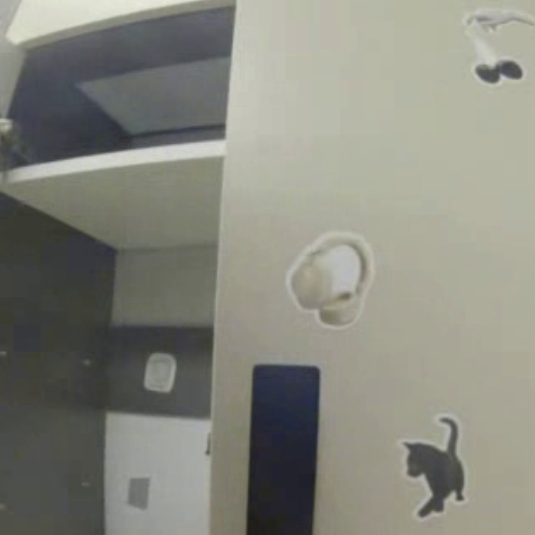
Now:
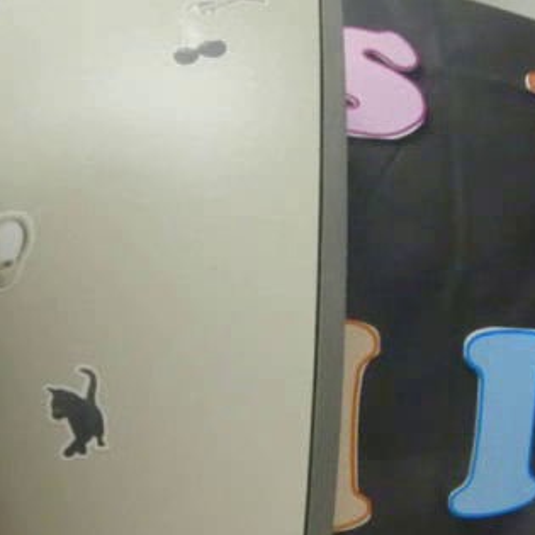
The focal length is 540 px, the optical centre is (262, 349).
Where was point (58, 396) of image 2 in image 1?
[415, 451]
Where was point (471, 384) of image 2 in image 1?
out of view
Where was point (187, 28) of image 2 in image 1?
[478, 46]
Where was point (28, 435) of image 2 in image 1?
[369, 481]
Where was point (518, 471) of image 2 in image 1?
out of view
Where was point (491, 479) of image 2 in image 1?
out of view
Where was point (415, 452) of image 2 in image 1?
out of view
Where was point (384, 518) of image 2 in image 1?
out of view
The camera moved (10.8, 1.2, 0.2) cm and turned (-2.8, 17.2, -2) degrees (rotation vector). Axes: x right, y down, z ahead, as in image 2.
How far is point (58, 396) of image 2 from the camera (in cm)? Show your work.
Match in image 1: (415, 451)
Lens distortion: too large to triangulate
Depth ≈ 29.8 cm
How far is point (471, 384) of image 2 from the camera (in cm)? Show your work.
Match in image 1: out of view, so can't triangulate
Depth ≈ 70.1 cm
